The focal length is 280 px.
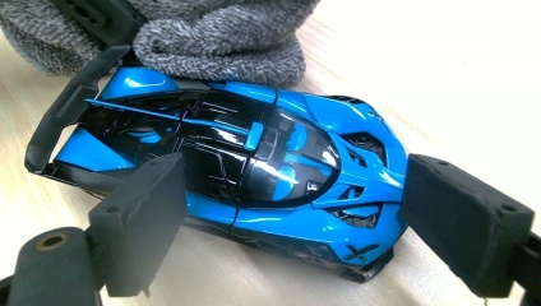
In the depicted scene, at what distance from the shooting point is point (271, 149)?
0.307 ft

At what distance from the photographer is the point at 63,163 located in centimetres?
10.2

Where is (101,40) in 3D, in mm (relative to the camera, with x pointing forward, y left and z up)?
(130, 79, 54)

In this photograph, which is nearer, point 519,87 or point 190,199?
point 190,199

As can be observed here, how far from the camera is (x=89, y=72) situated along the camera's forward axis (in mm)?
119

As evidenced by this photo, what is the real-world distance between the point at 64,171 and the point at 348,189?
103 mm

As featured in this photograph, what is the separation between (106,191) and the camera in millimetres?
91

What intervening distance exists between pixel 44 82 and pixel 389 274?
215mm

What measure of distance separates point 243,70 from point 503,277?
10.6cm

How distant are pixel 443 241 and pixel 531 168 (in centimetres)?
8.6

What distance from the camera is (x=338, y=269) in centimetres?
9.0

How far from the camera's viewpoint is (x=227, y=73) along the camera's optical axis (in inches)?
4.61

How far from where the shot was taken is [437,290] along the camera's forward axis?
0.328 ft

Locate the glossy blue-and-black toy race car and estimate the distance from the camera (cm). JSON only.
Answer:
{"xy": [255, 166], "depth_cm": 9.3}

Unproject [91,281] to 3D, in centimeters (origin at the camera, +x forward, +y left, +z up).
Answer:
(4.6, 3.0, -2.1)

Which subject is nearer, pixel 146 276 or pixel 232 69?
pixel 146 276

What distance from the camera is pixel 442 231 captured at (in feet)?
0.23
